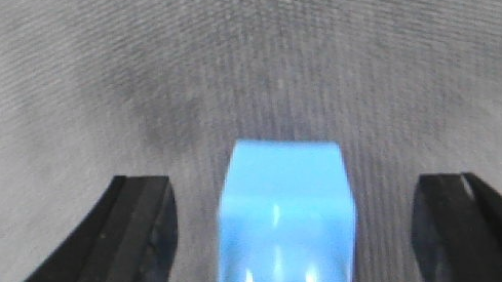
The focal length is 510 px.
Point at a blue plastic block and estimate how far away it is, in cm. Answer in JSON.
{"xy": [286, 206], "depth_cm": 11.3}
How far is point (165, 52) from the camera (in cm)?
15.0
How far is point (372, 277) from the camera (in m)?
0.17
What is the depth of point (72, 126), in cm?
15.6
